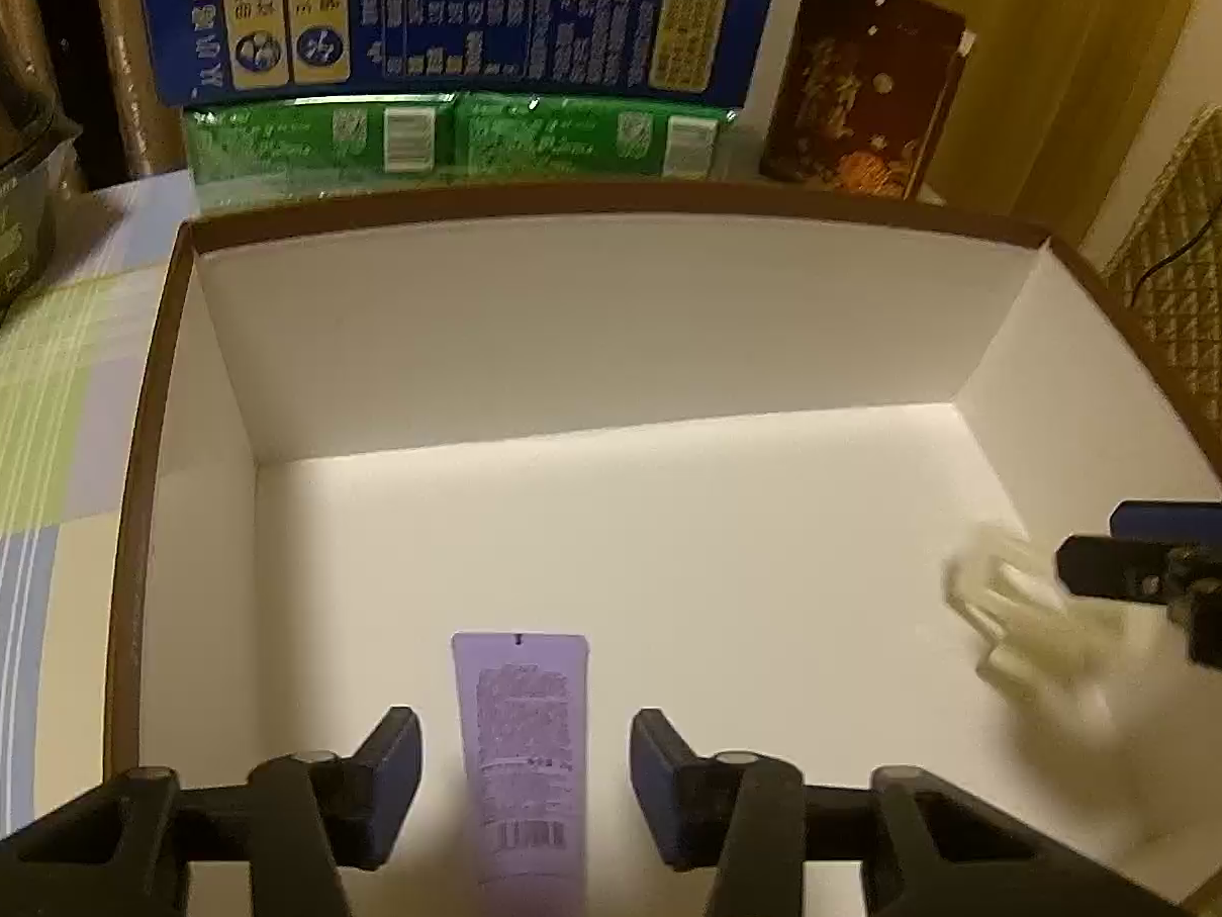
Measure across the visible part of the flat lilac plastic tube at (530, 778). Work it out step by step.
Physical size: about 3.6 cm
Opposite edges: (468, 778), (584, 778)
Apparent size = 584 - 468 = 116 px
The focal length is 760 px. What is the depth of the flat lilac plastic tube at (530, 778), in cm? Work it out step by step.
Depth = focal length * physical size / apparent size = 760 * 3.6 / 116 = 23.6 cm
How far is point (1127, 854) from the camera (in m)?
0.215
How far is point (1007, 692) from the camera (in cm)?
25.8
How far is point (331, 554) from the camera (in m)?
0.270
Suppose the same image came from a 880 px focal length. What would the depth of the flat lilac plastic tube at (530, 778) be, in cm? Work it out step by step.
Depth = focal length * physical size / apparent size = 880 * 3.6 / 116 = 27.3 cm
